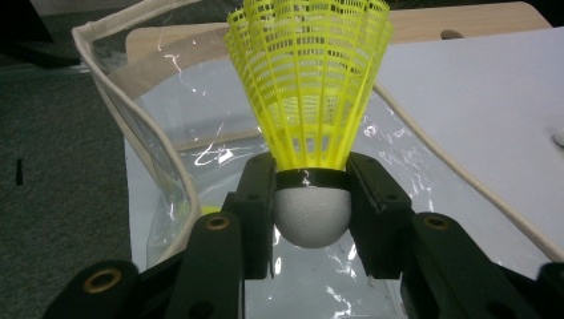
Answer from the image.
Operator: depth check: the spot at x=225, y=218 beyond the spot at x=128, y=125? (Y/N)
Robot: N
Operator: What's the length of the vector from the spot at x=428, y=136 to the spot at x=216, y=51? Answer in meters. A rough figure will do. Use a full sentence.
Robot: The direct distance between the spot at x=428, y=136 and the spot at x=216, y=51 works out to 0.30 metres.
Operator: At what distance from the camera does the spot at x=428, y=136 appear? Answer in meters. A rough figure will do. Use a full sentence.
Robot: The spot at x=428, y=136 appears at a camera distance of 0.39 metres.
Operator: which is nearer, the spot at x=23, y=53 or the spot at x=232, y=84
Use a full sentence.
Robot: In the comparison between the spot at x=23, y=53 and the spot at x=232, y=84, the closer to the camera is the spot at x=232, y=84.
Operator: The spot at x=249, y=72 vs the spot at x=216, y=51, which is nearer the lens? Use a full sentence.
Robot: Between the spot at x=249, y=72 and the spot at x=216, y=51, the one that comes first in depth is the spot at x=249, y=72.
